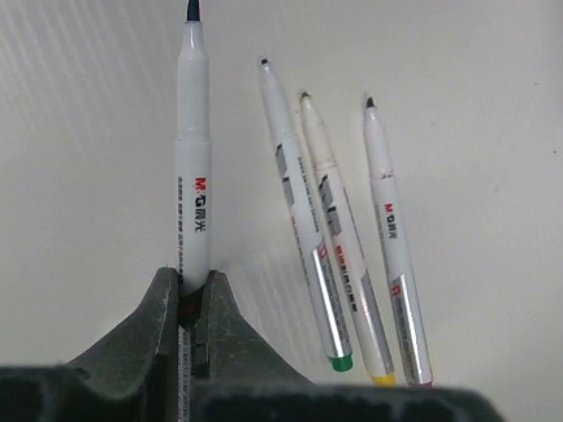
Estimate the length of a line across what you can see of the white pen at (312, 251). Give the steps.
Actual size ≈ 12.9 cm
Edges: (265, 60), (342, 370)
Apparent size = √((342 − 265)² + (370 − 60)²) = 319 px
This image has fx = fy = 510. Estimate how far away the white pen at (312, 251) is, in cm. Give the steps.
Distance = focal length × actual size / apparent size = 510 × 12.9 / 319 = 20.6 cm
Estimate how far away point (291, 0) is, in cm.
19.7
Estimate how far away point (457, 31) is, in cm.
21.8
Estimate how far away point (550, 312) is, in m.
0.25
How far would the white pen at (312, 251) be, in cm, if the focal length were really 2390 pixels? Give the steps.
Distance = focal length × actual size / apparent size = 2390 × 12.9 / 319 = 96.6 cm
